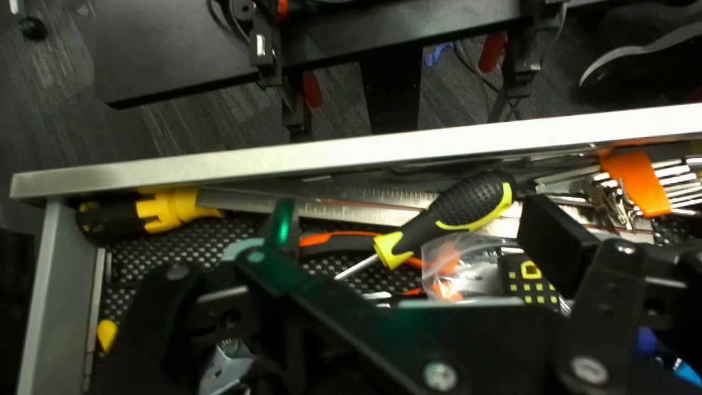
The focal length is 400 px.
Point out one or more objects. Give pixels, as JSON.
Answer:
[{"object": "stubby yellow-and-black screwdriver", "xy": [167, 211]}]

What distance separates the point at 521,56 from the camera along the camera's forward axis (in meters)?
0.431

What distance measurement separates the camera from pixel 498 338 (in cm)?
8.1

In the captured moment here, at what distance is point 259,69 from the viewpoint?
403 millimetres

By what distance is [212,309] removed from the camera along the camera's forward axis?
0.323 feet
